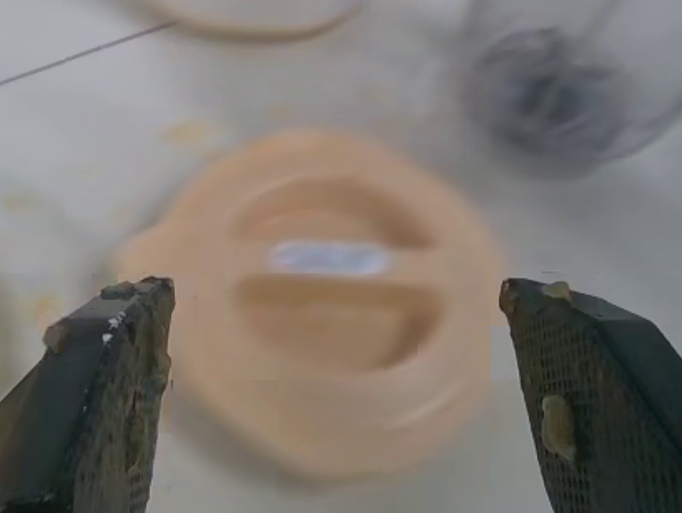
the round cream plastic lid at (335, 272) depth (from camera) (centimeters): 21.8
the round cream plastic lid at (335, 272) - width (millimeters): 123
